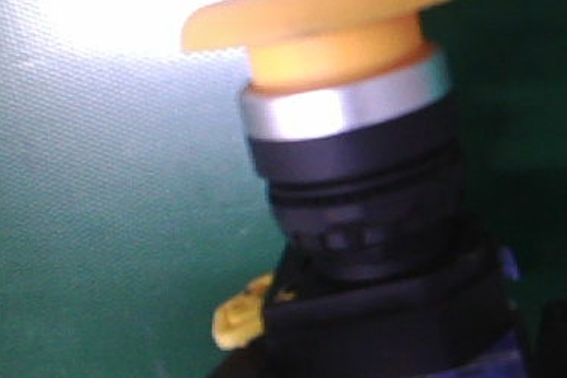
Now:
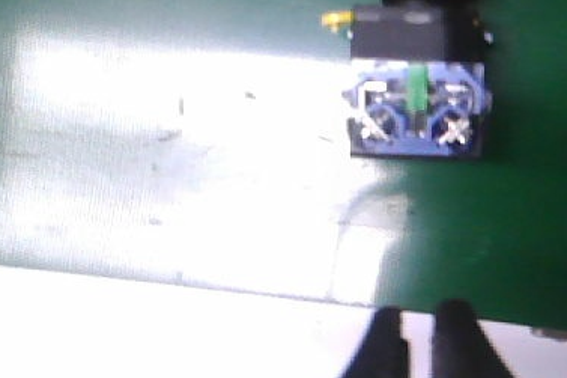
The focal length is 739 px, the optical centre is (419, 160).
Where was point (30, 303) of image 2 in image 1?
out of view
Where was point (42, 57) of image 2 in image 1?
out of view
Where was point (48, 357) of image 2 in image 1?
out of view
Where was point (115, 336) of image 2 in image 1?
out of view
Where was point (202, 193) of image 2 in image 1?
out of view
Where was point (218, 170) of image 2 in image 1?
out of view
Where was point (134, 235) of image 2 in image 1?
out of view
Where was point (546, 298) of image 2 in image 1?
out of view
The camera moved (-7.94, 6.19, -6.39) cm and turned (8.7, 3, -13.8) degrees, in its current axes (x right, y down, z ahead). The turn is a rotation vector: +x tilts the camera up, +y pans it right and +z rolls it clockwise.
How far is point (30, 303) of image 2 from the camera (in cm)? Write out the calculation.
Match in image 1: out of view, so can't triangulate
Depth ~ 28.0 cm
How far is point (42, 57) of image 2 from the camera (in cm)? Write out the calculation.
Match in image 1: out of view, so can't triangulate
Depth ~ 20.8 cm
